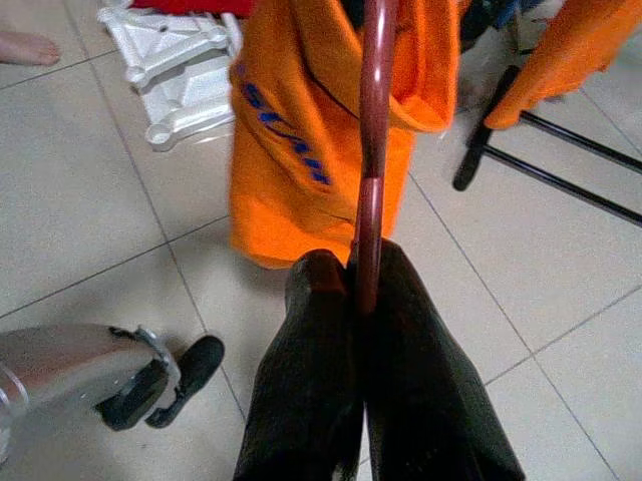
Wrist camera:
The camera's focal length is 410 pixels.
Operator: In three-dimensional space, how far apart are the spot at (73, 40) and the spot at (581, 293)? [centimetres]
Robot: Estimated: 130.9 cm.
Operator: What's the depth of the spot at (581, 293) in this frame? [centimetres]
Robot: That's 79.2 cm.
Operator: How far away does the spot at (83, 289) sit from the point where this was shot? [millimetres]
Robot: 810 mm, roughly.
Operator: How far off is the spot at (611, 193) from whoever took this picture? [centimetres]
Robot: Estimated at 86.5 cm.
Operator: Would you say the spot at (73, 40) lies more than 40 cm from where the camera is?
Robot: Yep.
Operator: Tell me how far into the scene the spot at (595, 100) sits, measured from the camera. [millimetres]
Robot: Around 946 mm.
